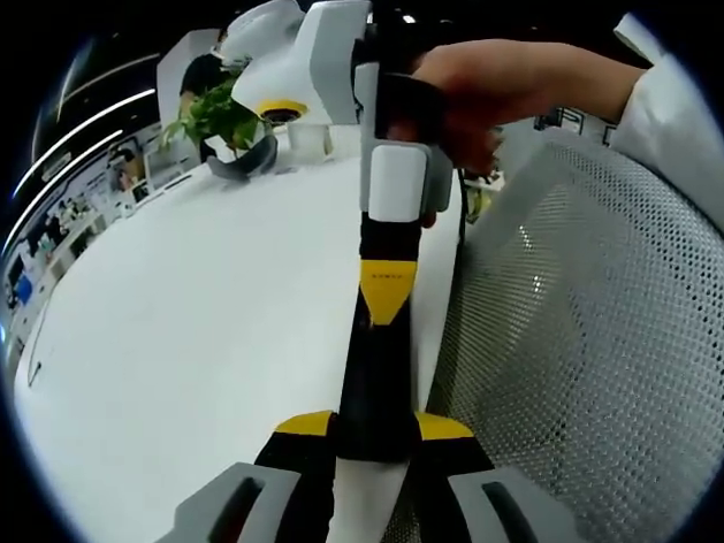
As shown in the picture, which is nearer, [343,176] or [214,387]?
[214,387]

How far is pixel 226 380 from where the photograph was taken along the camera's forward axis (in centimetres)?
14.2

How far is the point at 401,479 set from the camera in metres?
0.09

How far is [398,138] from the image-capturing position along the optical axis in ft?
0.24

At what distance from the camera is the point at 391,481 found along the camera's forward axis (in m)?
0.09

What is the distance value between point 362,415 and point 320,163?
54.6 cm

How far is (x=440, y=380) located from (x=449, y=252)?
0.14m

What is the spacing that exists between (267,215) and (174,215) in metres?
0.29

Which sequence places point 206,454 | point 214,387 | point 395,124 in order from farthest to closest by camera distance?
1. point 214,387
2. point 206,454
3. point 395,124

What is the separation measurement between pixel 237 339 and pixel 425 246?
0.653 ft

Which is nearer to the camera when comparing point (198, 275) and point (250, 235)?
point (198, 275)

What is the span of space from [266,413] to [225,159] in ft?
2.19

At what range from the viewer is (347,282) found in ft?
0.70

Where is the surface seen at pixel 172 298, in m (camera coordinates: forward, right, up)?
(0.210, -0.213, -0.024)

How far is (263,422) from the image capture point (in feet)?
0.39

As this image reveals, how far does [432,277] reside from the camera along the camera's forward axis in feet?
0.69

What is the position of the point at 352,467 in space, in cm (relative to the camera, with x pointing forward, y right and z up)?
(9.9, -0.7, -10.4)

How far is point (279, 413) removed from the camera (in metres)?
0.13

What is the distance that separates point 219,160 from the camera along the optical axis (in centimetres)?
41.3

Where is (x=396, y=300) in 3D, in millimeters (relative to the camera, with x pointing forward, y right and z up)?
(114, 16, -14)

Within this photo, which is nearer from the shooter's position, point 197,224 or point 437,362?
point 437,362

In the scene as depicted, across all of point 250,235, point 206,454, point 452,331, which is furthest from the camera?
point 250,235

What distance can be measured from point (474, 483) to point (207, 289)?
0.26 metres
